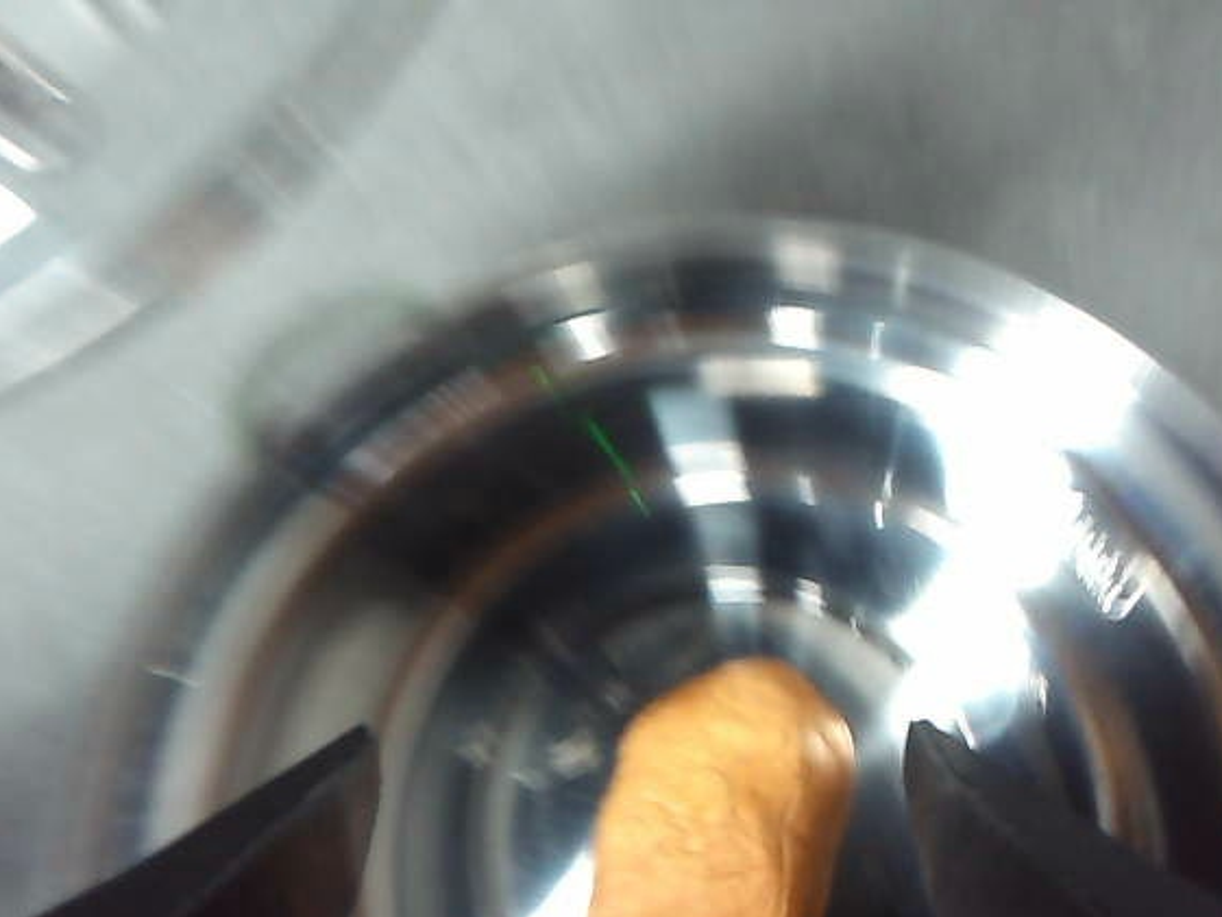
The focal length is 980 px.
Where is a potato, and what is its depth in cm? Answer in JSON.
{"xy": [726, 804], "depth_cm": 20.0}
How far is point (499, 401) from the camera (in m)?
0.23
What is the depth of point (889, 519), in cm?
24.4
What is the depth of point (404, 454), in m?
0.23
